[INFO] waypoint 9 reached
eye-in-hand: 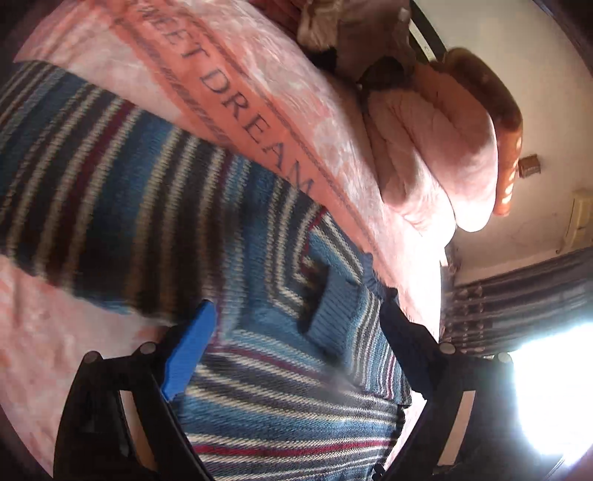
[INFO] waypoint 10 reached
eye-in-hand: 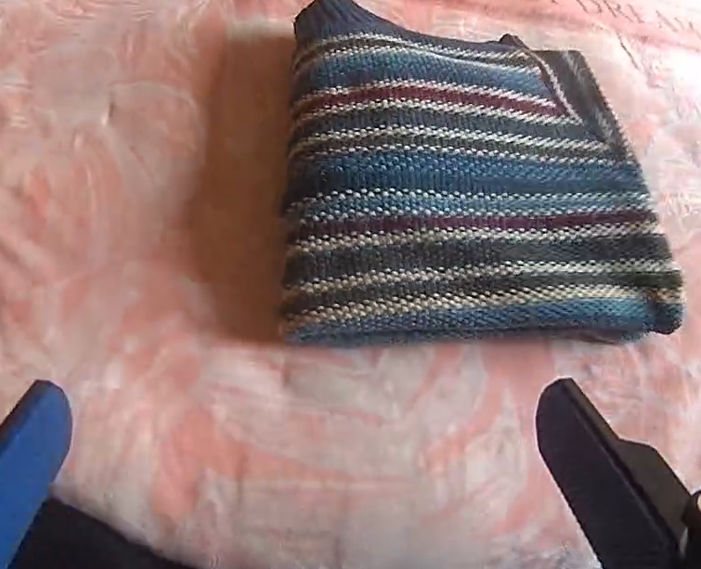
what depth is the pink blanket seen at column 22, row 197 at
352 mm.
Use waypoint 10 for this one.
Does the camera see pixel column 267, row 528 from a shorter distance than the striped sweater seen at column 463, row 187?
Yes.
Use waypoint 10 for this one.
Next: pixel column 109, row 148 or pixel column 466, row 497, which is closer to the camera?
Pixel column 466, row 497.
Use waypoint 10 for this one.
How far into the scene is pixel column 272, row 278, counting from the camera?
351 mm.
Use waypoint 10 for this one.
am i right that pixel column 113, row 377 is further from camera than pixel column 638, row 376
No.
